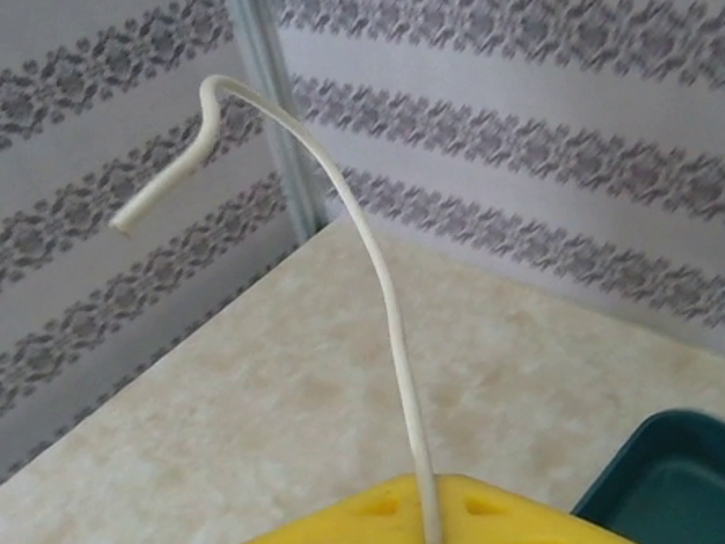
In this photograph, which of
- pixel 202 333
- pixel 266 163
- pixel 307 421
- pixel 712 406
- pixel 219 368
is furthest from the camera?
pixel 266 163

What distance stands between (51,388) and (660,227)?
0.73m

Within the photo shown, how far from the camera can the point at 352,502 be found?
0.08 m

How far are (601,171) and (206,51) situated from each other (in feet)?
1.66

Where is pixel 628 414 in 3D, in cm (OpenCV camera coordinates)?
(27.3, 14.7, 63.8)

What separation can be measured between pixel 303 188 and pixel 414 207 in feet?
0.65

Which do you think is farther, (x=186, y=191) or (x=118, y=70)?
(x=186, y=191)

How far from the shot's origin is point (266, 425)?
2.383 ft

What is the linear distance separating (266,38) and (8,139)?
0.33 meters

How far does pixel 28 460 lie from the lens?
0.81m

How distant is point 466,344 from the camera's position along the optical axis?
759 millimetres

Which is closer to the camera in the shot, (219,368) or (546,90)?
(546,90)

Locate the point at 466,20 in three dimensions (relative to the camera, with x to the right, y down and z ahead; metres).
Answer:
(0.107, -0.258, 0.647)

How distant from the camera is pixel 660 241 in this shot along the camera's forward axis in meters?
0.64

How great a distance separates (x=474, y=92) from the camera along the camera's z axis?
0.69 meters

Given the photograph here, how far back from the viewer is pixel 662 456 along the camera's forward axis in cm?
57.7

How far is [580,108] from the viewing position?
61.7 centimetres
